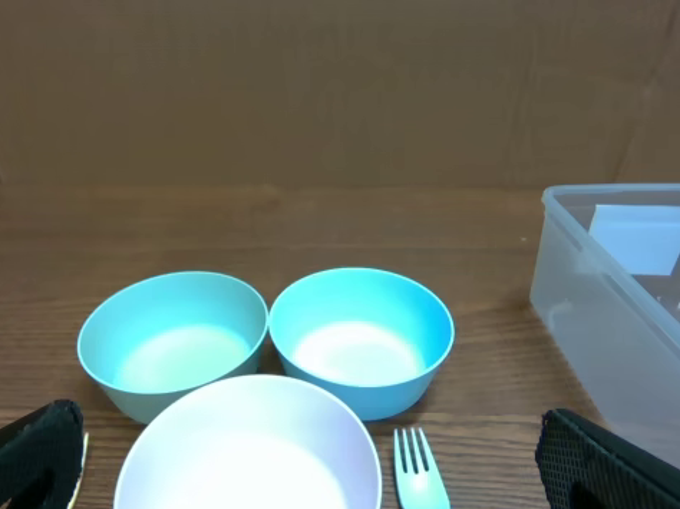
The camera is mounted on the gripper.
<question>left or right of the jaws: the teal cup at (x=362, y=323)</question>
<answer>right</answer>
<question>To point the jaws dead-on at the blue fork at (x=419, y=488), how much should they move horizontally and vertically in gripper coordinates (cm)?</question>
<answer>5.7 centimeters right / 14.7 centimeters down</answer>
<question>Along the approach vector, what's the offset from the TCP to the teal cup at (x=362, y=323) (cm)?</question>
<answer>23.2 centimeters</answer>
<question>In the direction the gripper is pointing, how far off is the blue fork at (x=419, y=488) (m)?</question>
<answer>0.098 meters</answer>
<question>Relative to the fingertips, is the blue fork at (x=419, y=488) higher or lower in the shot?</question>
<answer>lower</answer>
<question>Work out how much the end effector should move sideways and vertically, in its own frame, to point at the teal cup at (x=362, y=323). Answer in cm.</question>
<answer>3.7 centimeters right / 13.1 centimeters down</answer>
